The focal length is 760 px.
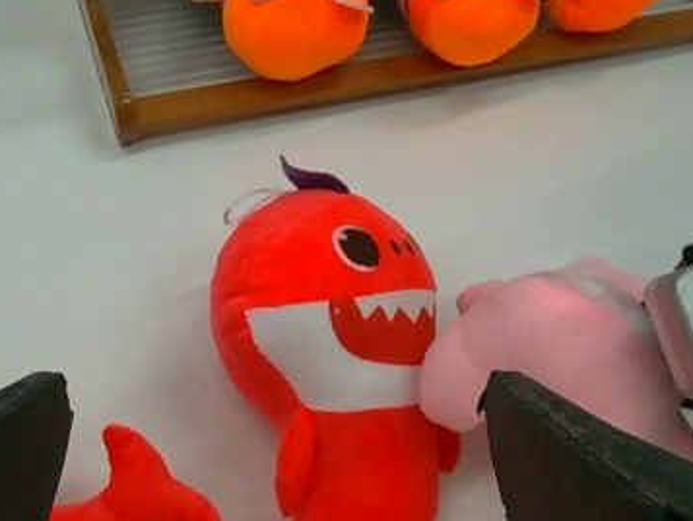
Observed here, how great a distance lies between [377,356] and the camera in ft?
1.048

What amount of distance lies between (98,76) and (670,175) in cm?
38.6

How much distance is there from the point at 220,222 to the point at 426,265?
138 mm

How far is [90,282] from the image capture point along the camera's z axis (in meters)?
0.409

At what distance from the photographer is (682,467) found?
0.093 meters

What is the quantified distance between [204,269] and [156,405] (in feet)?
0.280

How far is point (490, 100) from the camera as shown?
0.537m

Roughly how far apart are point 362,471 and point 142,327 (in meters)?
0.153

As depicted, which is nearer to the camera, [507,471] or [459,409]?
[507,471]

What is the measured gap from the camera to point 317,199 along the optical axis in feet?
1.137

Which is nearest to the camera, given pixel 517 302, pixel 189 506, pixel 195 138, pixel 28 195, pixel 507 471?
pixel 507 471

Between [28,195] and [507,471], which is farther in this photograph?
[28,195]

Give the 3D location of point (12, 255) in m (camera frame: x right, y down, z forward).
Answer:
(-0.185, -0.003, 0.410)

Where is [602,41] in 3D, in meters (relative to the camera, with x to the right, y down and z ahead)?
(0.181, -0.154, 0.554)

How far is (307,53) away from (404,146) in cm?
9.1

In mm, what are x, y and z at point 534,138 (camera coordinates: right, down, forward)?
(126, -81, 522)

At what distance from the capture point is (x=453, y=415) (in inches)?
12.62

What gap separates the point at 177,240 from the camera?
0.433 metres

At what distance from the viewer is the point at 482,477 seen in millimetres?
381

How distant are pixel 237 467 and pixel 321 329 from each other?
10.0cm

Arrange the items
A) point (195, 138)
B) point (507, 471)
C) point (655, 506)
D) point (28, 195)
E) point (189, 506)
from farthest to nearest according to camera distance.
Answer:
point (195, 138), point (28, 195), point (189, 506), point (507, 471), point (655, 506)

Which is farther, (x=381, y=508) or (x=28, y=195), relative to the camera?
(x=28, y=195)

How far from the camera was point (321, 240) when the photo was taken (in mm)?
326
